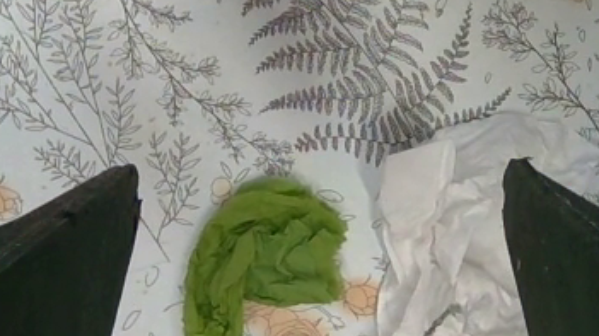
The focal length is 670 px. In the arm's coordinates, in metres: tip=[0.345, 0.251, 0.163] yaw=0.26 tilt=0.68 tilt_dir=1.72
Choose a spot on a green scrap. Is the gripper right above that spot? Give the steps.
Green scrap: pixel (267, 249)
Spot straight below the gripper: (294, 72)
Offset right in the image ≈ -0.013 m
Offset up in the image ≈ -0.078 m
Image right, in the arm's axes = (cos(yaw), sin(yaw)) = (cos(0.26), sin(0.26)) = (0.966, 0.257)
Image up, in the arm's axes = (-sin(yaw), cos(yaw)) = (-0.257, 0.966)
Move = offset right * image right + offset up * image up = -0.013 * (0.966, 0.257) + (-0.078) * (-0.257, 0.966) = (0.007, -0.079) m
New position = tip + move = (0.345, 0.251) + (0.007, -0.079) = (0.352, 0.172) m
Length of the move = sqrt(0.007^2 + (-0.079)^2) = 0.079 m
Lined up (within 0.02 m)? 0.079 >= 0.02, so no
